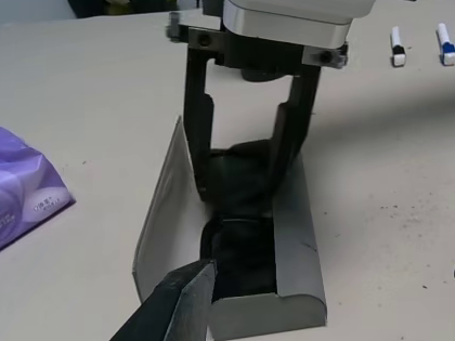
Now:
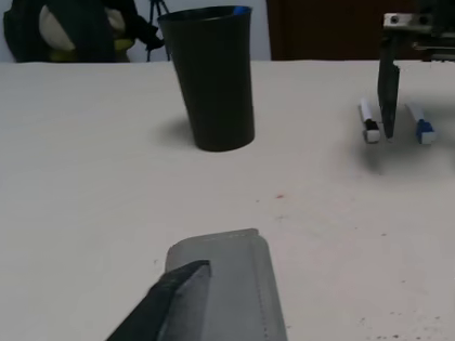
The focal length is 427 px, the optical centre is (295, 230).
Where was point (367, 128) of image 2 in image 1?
[395, 53]
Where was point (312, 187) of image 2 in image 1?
[341, 105]
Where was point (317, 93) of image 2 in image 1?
[354, 25]
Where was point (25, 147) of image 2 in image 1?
[101, 88]
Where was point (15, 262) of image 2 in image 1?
[107, 170]
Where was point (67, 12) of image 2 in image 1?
out of view
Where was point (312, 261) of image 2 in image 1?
[336, 159]
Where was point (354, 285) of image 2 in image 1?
[368, 174]
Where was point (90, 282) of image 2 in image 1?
hidden
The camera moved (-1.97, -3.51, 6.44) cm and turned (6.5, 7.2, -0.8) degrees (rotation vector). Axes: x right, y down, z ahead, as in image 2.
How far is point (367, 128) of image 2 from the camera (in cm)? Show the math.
Match in image 1: (395, 53)
Lens distortion: small
Corrected for the turn = (395, 53) rotated by (-6.5, -7.2, 0.8) degrees = (339, 111)
Parallax in x = 339 − 367 = -28 px
Pixels from centre = 339 − 295 = 44 px
Depth = (focal length × move right − pixels from centre × move ahead) ÷ parallax = (427 × (-1.97) − 44 × 6.44) ÷ (-28) = (-841.19 − 283.36) ÷ (-28) = -1124.55 ÷ (-28) = 40.2 cm
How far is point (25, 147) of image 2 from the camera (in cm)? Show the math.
Match in image 1: (101, 88)
Lens distortion: too large to triangulate
Depth by eye ≈ 45.0 cm
